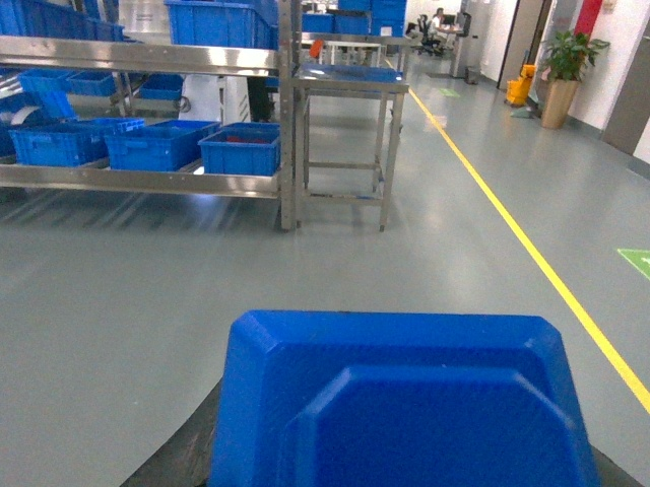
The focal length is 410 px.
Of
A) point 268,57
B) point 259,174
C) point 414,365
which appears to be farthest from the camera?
point 259,174

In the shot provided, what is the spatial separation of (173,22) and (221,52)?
0.709 ft

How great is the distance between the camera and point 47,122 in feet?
7.70

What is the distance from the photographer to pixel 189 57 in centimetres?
167.5

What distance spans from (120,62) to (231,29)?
486 millimetres

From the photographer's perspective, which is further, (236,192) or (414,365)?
(236,192)

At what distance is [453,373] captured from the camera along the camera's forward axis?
0.206 ft

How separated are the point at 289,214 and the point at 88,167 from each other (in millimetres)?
994

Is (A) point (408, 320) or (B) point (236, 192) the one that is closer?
(A) point (408, 320)

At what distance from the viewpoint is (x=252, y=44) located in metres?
1.68

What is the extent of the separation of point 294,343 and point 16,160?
8.525ft

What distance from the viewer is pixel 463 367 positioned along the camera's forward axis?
0.07m

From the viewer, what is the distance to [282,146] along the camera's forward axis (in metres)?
2.02

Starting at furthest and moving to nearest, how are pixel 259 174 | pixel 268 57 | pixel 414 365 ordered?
pixel 259 174 → pixel 268 57 → pixel 414 365

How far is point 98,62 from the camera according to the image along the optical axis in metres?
1.70

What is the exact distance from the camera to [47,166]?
6.368 feet

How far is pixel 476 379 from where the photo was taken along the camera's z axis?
0.06m

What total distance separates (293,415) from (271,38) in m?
2.19

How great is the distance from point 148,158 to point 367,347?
2.16m

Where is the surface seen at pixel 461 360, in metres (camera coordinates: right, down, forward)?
(0.021, 0.018, 0.068)

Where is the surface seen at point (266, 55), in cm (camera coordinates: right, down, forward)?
(-28.1, -81.8, 167.9)

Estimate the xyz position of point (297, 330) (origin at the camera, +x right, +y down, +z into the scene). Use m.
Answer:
(-0.006, 0.013, 0.070)
